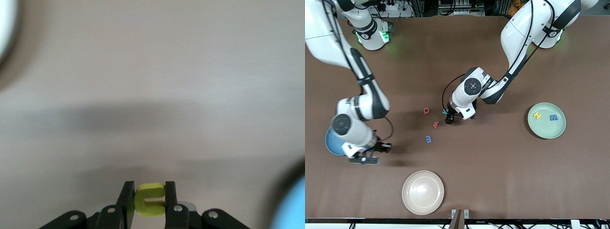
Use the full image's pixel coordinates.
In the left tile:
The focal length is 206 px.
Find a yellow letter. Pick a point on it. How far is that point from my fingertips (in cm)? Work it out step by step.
Where the fingertips would meet: at (149, 191), depth ≈ 16.4 cm
Yellow letter: at (140, 200), depth ≈ 15.0 cm
Forward = object depth - fingertip depth = 15.0 - 16.4 = -1.4 cm
Right of the fingertips ≈ -0.6 cm
Down from the fingertips ≈ 0.2 cm
Straight-line distance = √(forward² + right² + down²) = √((-1.4)² + (-0.6)² + 0.2²) = 1.5 cm
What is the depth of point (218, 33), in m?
0.207
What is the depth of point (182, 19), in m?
0.207
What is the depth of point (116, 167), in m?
0.219
